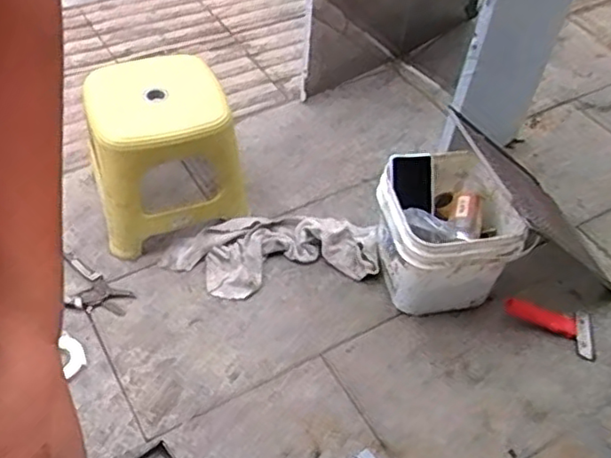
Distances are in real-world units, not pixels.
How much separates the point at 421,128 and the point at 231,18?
0.578 meters

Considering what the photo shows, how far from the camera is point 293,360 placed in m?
1.046

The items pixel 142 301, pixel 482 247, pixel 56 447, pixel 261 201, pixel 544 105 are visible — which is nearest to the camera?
pixel 56 447

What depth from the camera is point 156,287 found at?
112.6 cm

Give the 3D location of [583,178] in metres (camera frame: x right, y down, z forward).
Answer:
(0.611, -0.110, 1.423)

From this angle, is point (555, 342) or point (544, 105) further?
point (544, 105)

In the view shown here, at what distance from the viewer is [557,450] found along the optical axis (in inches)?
39.12

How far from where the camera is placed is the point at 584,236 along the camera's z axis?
1321mm

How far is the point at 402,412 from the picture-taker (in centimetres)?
101.2

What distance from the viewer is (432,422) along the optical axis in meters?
1.000

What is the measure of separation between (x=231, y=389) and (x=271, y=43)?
88.6 centimetres

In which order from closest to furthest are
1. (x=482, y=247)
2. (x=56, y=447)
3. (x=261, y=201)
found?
(x=56, y=447)
(x=482, y=247)
(x=261, y=201)

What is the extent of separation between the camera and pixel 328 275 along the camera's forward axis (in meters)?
1.164

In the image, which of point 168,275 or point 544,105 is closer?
point 168,275

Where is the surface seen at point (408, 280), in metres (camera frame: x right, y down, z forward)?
(0.167, 0.085, 1.056)

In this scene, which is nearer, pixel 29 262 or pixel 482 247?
pixel 29 262

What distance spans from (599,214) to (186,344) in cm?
90.6

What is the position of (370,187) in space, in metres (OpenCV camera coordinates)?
(0.131, -0.083, 1.307)

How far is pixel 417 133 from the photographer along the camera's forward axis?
1.429 m

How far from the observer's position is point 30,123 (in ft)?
1.017

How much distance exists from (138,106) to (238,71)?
0.499 m

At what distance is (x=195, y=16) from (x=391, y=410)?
3.647 feet

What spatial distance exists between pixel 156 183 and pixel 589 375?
86.3 cm
